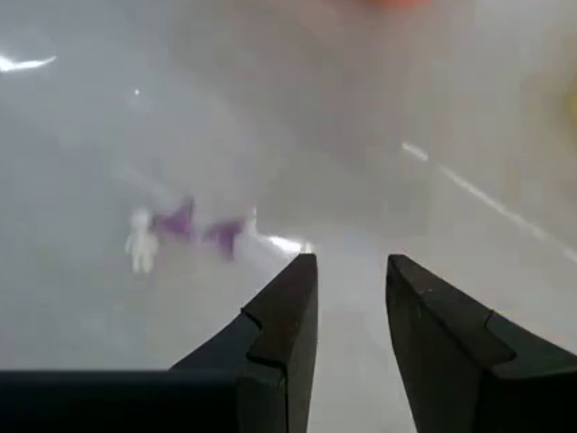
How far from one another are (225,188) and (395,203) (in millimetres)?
99

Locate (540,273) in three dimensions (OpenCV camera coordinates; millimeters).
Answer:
(146, 33, 250)

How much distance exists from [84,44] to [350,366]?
245mm

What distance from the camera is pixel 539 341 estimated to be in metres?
0.06

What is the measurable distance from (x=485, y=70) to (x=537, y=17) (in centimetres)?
4.1

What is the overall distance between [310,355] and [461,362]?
0.03 metres

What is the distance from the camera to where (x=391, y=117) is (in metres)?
0.25

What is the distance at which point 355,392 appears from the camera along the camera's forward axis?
0.27m

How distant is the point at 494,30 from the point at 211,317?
0.758 ft

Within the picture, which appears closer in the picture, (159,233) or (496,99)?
(496,99)

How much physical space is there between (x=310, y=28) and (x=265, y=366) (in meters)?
0.23

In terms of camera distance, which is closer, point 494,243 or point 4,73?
point 494,243

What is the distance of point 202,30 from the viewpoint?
257 millimetres

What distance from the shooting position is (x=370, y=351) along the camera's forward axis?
26.5 cm

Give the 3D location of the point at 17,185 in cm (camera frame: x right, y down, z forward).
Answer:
(-16.2, -1.9, 27.9)

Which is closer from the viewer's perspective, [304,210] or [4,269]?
[304,210]

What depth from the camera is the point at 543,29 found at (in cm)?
23.6

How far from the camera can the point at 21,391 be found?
36 millimetres

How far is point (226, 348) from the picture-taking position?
2.55 inches

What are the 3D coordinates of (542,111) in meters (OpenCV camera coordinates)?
(0.143, -0.059, 0.240)

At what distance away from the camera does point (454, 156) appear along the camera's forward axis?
24.8 centimetres
